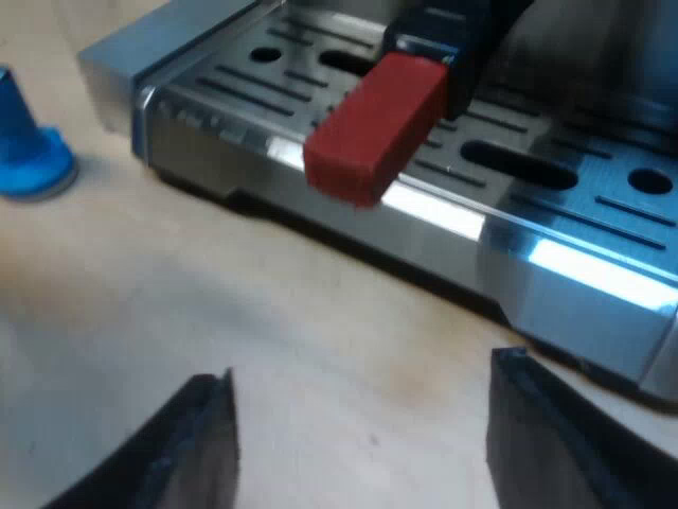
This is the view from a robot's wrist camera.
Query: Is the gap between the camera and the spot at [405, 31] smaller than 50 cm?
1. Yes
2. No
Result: 1.
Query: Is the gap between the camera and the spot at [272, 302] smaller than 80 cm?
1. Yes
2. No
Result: 1.
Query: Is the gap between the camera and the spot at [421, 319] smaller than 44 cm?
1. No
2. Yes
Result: 2.
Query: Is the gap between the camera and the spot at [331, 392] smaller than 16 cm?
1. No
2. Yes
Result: 1.
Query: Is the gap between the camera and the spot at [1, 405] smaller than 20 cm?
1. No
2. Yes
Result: 1.
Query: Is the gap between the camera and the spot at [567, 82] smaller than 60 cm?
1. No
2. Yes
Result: 2.
